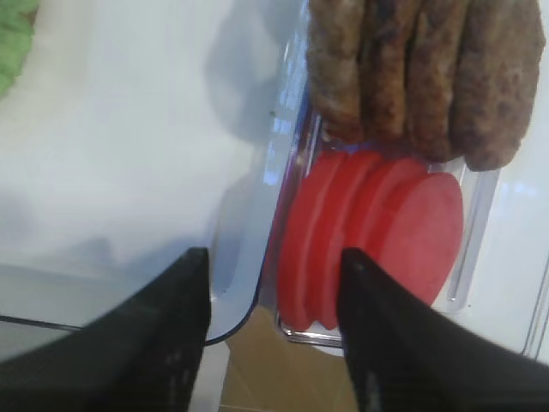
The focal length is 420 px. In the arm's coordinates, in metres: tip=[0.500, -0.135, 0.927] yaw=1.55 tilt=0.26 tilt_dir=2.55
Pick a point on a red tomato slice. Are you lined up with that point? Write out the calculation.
Red tomato slice: pixel (305, 210)
Spot straight below the gripper: (247, 212)
Gap right in the image ≈ 0.018 m
Gap up in the image ≈ 0.011 m
Image right, in the arm's axes = (cos(yaw), sin(yaw)) = (cos(1.55), sin(1.55)) = (0.021, 1.000)
Image up, in the arm's axes = (-sin(yaw), cos(yaw)) = (-1.000, 0.021)
Move = gap right * image right + gap up * image up = 0.018 * (0.021, 1.000) + 0.011 * (-1.000, 0.021) = (-0.011, 0.018) m
New position = tip + move = (0.500, -0.135) + (-0.011, 0.018) = (0.489, -0.117) m
Distance to move = sqrt((-0.011)^2 + 0.018^2) = 0.021 m
Lined up (within 0.02 m)? 0.021 >= 0.02, so no
